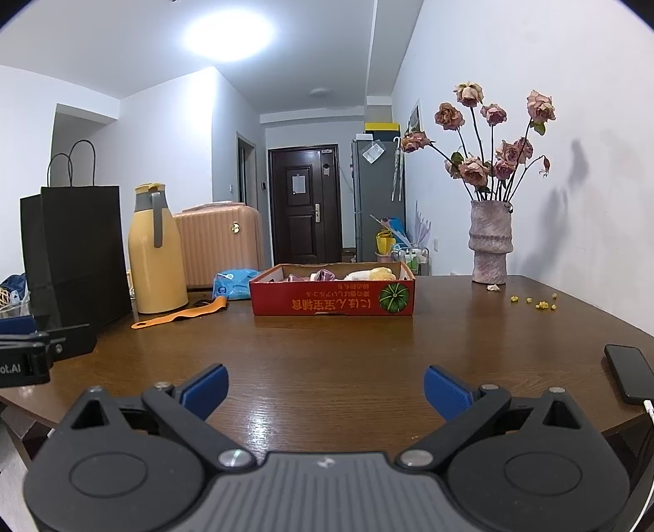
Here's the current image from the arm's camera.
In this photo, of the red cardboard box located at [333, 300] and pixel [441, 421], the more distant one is the red cardboard box located at [333, 300].
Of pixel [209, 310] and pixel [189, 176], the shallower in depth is pixel [209, 310].
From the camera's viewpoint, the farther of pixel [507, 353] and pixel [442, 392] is pixel [507, 353].
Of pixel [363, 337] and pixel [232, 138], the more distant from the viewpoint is pixel [232, 138].
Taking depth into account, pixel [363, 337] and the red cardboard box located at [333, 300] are 12.4 centimetres apart.
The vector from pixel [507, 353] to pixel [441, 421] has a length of 19.8 centimetres.
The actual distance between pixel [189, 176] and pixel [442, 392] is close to 331.5 centimetres.
